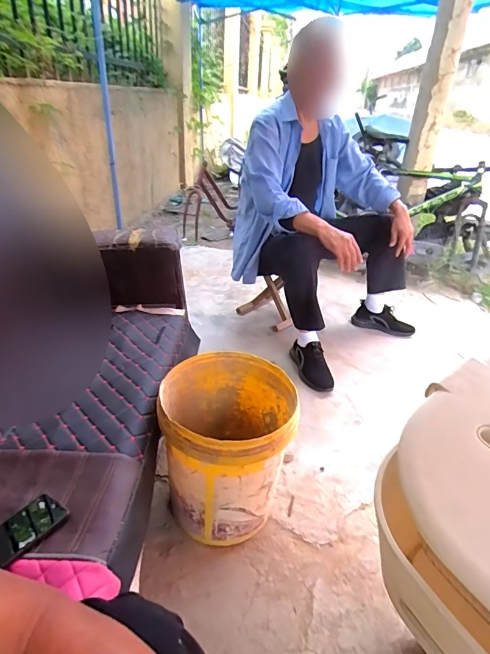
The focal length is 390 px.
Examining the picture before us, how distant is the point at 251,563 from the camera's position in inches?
35.93

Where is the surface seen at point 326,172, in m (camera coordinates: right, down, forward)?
(0.345, -0.649, 1.657)

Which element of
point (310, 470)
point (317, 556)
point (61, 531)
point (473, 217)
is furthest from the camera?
point (473, 217)

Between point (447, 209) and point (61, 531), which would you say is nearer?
point (61, 531)

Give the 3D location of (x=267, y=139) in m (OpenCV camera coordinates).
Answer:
(0.078, -0.660, 1.388)

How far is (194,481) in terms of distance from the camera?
0.835m

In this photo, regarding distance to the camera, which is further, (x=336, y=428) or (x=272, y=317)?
(x=272, y=317)

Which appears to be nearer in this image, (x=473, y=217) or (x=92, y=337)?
(x=92, y=337)

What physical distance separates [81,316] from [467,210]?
2.139 meters

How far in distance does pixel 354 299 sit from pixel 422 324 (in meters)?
0.462

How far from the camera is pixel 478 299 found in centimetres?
231.4

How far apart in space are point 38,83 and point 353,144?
65.13 inches

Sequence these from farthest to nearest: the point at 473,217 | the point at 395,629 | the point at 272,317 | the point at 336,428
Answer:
the point at 473,217, the point at 272,317, the point at 336,428, the point at 395,629

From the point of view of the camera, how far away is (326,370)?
1.454 m

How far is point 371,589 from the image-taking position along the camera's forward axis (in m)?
0.876

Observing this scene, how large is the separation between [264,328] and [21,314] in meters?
0.977

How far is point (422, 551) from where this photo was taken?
44.8cm

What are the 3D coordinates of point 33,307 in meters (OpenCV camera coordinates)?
(-0.730, -0.066, 1.360)

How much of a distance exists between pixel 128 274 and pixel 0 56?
1570mm

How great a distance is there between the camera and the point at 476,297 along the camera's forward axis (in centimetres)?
231.3

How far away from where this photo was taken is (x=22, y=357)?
143.5cm

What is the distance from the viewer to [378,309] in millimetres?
1848

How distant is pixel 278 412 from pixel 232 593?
403 millimetres
